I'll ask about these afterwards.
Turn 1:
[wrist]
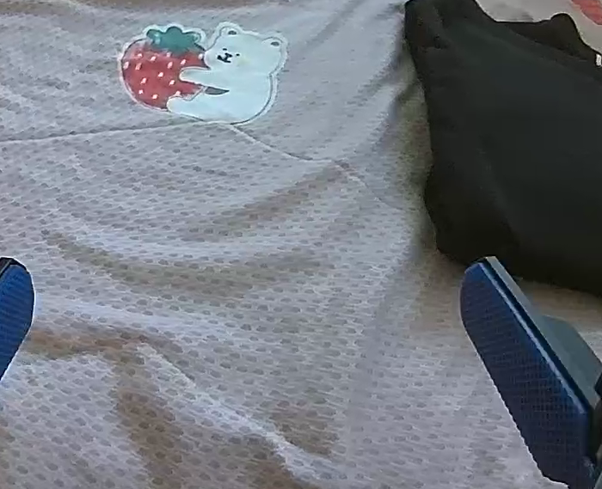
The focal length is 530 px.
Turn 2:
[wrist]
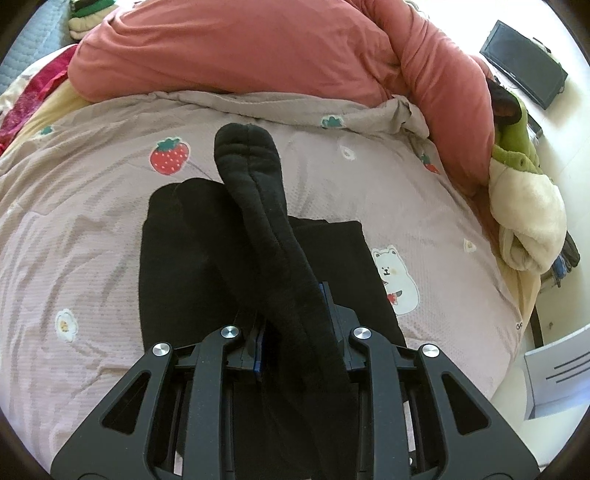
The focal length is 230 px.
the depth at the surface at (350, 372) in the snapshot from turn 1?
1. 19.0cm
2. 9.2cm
1
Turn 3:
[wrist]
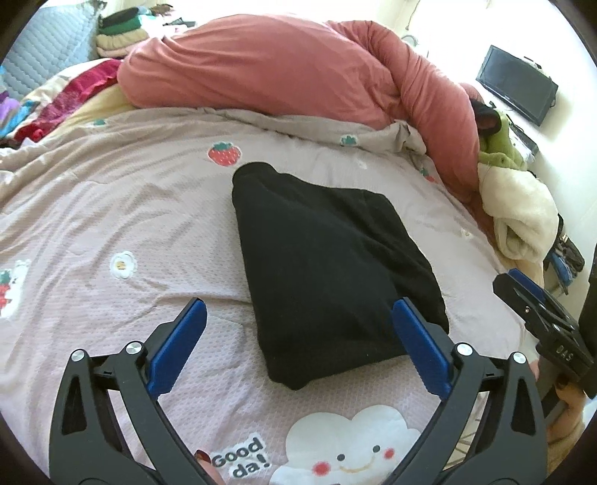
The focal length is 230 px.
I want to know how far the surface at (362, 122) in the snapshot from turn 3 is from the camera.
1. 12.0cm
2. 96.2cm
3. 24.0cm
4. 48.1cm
4
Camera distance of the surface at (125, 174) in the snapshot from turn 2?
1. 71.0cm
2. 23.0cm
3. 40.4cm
2
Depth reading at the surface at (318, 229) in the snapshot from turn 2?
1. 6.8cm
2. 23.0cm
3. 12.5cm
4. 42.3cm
2
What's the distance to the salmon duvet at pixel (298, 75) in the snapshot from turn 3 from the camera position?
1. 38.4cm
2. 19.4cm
1
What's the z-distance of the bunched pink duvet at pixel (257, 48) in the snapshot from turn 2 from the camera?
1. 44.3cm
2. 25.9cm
2
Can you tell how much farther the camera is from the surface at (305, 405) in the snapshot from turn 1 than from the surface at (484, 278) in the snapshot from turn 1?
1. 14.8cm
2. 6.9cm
2
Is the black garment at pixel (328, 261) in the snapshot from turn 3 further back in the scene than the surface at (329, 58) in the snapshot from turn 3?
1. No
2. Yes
1
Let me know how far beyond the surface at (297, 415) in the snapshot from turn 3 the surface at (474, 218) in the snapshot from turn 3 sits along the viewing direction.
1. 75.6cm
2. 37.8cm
2
